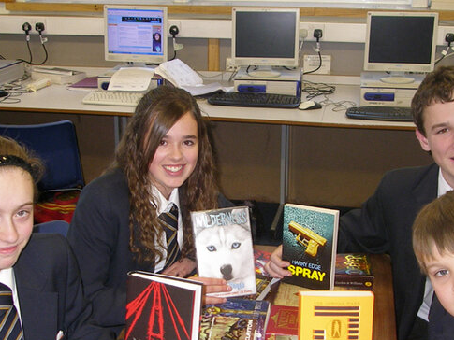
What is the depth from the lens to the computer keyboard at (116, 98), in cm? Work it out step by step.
Edges: (84, 96), (140, 99)
True size parallel to the image plane ≈ 34.6 cm
Size in the image = √((140 - 84)² + (99 - 96)²) = 56 px
Focal length ≈ 640 px
Depth = focal length · true size / size in the image = 640 · 34.6 / 56 = 395.4 cm
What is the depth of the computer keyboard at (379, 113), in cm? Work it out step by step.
Edges: (345, 112), (412, 115)
True size parallel to the image plane ≈ 38.0 cm
Size in the image = √((412 - 345)² + (115 - 112)²) = 67 px
Depth = focal length · true size / size in the image = 640 · 38.0 / 67 = 363.0 cm
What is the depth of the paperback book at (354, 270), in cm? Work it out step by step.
Edges: (334, 274), (373, 274)
True size parallel to the image plane ≈ 11.4 cm
Size in the image = 373 - 334 = 39 px
Depth = focal length · true size / size in the image = 640 · 11.4 / 39 = 187.1 cm
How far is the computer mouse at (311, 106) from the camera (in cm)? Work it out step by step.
Edges: (297, 107), (321, 105)
True size parallel to the image plane ≈ 14.3 cm
Size in the image = √((321 - 297)² + (107 - 105)²) = 24 px
Depth = focal length · true size / size in the image = 640 · 14.3 / 24 = 381.3 cm
